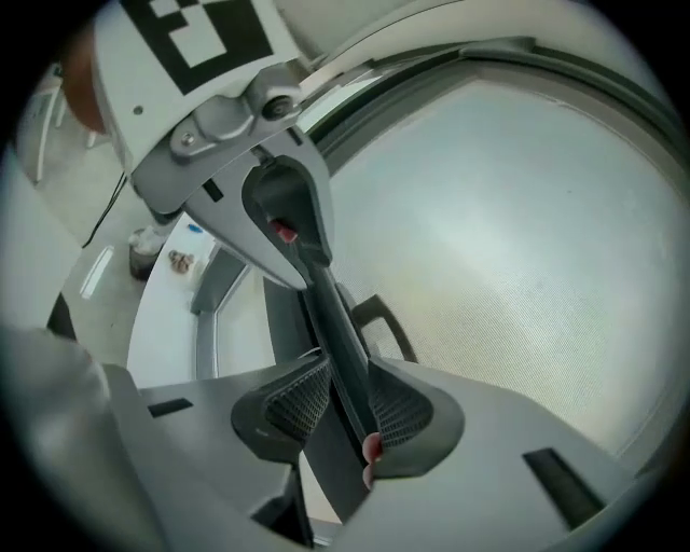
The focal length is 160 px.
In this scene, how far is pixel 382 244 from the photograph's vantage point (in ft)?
0.79

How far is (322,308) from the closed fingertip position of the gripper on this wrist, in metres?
0.08

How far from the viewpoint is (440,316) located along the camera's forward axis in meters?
0.16

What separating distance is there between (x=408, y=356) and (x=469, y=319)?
76mm

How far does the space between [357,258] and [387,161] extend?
23.3cm

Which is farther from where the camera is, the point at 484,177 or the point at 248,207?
the point at 484,177

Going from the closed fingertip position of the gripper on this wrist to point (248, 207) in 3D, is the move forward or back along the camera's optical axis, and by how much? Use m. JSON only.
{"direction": "back", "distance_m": 0.028}

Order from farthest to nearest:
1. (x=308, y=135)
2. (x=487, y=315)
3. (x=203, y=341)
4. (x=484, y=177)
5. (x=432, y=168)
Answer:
(x=203, y=341)
(x=308, y=135)
(x=432, y=168)
(x=484, y=177)
(x=487, y=315)

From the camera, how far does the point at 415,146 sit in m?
0.27

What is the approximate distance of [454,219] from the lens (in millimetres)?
189

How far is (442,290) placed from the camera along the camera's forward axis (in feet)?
0.56

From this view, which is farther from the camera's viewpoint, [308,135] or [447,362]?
[308,135]

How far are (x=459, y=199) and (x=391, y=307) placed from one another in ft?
0.59

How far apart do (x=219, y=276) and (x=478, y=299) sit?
2.379 ft

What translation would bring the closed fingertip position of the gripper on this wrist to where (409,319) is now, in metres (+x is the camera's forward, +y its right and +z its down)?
(0.072, 0.077, -0.002)

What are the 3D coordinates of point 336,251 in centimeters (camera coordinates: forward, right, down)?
(28.9, -2.1, -4.4)

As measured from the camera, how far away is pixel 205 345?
1.730 ft

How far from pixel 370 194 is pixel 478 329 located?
10.96 inches

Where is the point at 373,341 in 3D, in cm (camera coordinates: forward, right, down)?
(17.7, 2.8, 7.4)

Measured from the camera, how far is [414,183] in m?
0.24

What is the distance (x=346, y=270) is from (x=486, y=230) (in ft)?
0.67

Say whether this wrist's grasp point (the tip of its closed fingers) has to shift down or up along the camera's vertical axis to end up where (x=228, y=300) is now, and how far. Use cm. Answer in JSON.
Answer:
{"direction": "down", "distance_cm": 4.9}

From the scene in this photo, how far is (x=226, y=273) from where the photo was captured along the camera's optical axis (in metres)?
0.52

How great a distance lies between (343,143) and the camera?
13.78 inches

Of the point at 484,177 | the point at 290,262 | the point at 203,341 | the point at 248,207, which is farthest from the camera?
the point at 203,341

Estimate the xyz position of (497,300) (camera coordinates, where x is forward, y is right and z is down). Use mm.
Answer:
(134, 155, 25)

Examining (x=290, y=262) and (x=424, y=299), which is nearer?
(x=290, y=262)
